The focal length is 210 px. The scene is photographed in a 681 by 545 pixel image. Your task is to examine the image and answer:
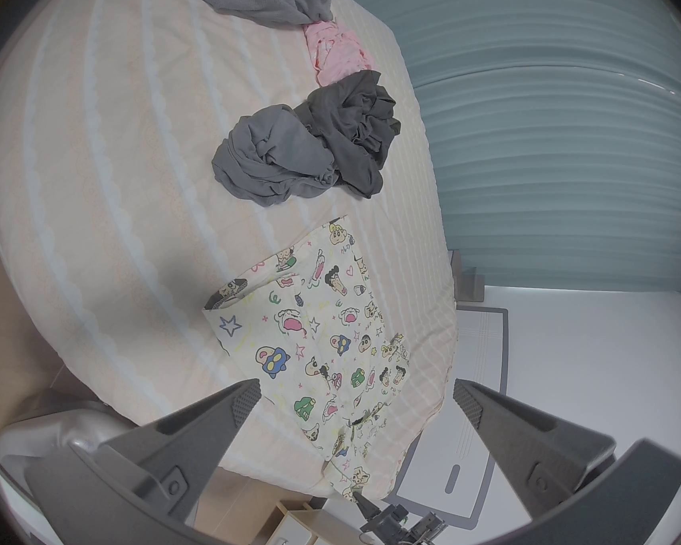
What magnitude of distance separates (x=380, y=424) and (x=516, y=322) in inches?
55.34

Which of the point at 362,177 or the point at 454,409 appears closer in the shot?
the point at 362,177

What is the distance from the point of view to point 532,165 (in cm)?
92.0

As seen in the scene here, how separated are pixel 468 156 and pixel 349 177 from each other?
4.293ft

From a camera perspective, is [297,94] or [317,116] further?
[297,94]

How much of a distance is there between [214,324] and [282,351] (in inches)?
4.02

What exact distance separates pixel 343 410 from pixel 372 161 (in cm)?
52.1

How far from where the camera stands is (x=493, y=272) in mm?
1572

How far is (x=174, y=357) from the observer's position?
0.179 m

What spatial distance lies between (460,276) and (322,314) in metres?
1.724

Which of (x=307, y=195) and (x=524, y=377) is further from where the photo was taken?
(x=524, y=377)

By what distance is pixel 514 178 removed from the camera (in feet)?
3.416

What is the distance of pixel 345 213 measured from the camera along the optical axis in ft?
1.370

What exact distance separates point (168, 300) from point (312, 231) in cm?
23.1

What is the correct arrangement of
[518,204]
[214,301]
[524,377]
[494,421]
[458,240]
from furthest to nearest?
[458,240] → [518,204] → [524,377] → [214,301] → [494,421]

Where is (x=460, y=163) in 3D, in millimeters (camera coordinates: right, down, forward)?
(813, -771, 1201)

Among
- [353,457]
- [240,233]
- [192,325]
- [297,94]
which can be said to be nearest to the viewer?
[192,325]

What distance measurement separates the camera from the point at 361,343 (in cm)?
46.8

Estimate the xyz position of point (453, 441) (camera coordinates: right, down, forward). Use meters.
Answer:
(0.579, 0.889, 0.786)

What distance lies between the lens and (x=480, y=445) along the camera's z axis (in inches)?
28.00

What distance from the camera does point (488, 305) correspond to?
145.0 cm

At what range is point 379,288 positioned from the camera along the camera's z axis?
0.535 metres

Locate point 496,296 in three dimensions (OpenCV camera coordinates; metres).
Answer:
(1.344, 0.201, 1.492)
